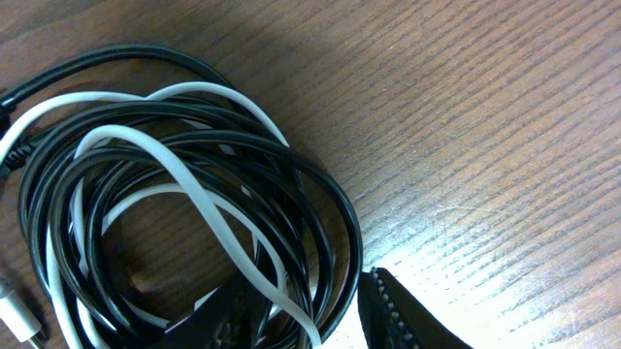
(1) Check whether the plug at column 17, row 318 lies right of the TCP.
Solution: No.
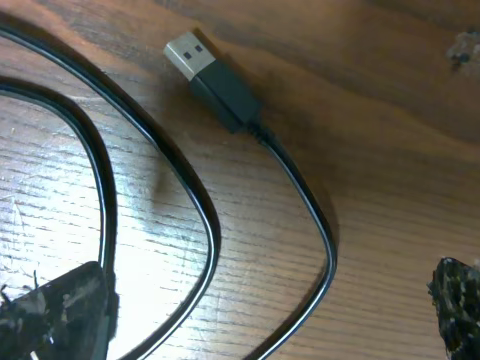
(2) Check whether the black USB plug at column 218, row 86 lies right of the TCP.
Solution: No.
